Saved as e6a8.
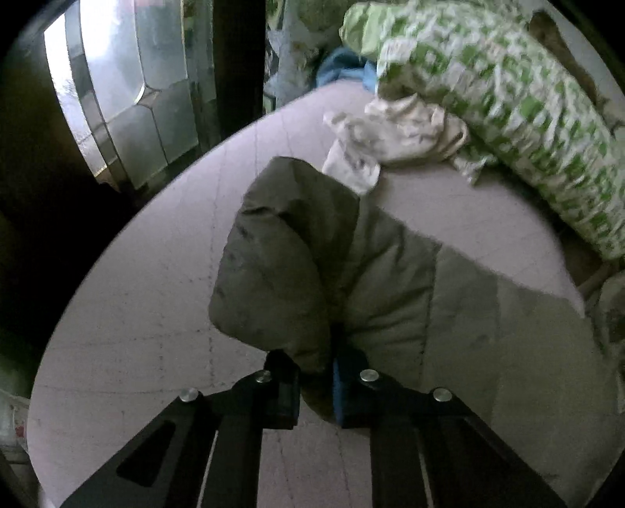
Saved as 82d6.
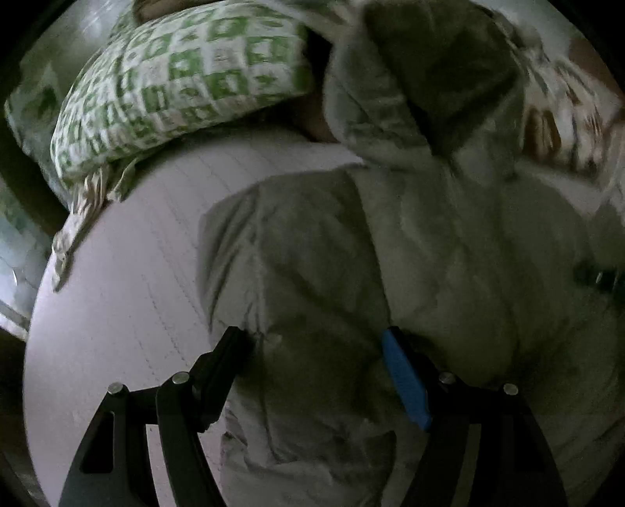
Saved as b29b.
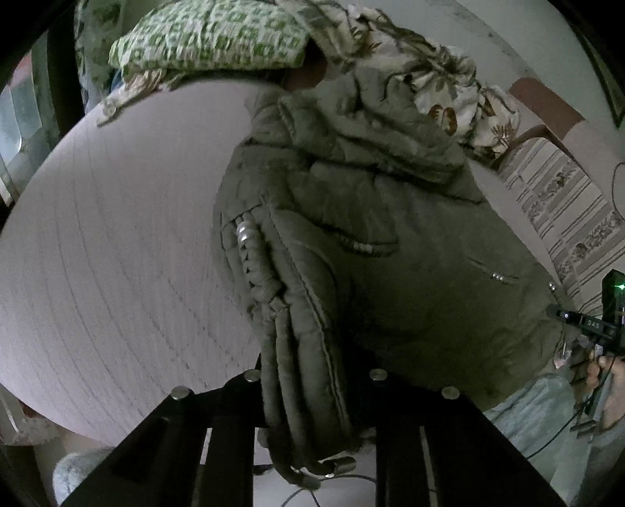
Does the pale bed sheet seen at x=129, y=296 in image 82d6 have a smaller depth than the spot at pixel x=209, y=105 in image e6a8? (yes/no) Yes
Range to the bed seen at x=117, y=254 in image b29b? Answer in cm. 18 cm
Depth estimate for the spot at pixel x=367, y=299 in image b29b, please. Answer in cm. 20 cm
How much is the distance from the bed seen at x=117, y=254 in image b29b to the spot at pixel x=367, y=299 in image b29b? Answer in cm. 24 cm
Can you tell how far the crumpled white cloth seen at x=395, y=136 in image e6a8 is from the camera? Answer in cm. 22 cm
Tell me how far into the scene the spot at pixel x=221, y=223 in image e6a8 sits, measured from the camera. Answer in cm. 18 cm
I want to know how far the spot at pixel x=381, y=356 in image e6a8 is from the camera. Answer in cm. 13 cm
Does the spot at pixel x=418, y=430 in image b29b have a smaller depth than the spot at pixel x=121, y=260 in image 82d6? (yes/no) Yes
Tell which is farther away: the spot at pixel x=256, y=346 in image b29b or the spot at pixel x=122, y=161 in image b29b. The spot at pixel x=122, y=161 in image b29b
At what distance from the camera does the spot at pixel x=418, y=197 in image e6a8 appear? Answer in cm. 21 cm
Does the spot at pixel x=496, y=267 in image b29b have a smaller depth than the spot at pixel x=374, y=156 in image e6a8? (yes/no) No
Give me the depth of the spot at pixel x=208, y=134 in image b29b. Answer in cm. 31 cm
